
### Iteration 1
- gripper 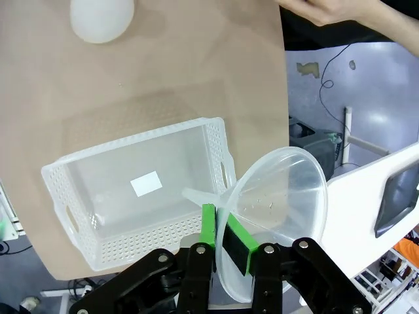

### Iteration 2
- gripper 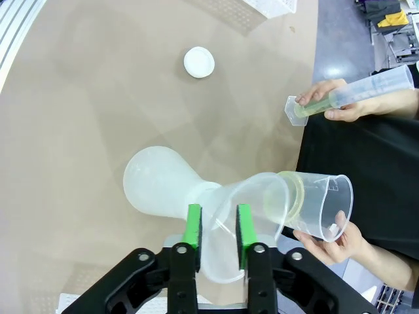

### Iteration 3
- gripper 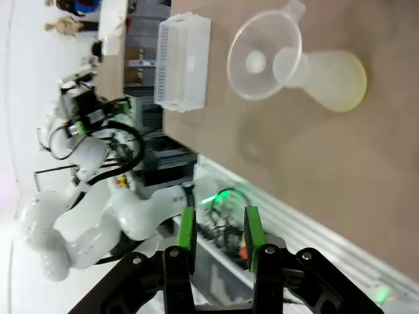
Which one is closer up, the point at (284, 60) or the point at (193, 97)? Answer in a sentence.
The point at (284, 60) is the nearer one.
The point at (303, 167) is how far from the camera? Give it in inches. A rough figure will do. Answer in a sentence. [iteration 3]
It's about 18 in away.
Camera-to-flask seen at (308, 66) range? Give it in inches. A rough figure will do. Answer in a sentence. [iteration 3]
The camera is 10 in from the flask seen at (308, 66).
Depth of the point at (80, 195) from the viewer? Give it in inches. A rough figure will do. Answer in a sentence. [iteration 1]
I'd say 15 in.
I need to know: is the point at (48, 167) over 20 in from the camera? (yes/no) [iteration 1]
No
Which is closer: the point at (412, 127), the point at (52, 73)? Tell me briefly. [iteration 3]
The point at (412, 127).
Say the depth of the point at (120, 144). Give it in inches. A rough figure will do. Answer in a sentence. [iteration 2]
I'd say 13 in.
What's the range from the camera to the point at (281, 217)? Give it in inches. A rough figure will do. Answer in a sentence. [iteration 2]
That's 7 in.
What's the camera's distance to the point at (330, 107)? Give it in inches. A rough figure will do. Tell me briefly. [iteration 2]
16 in, roughly.
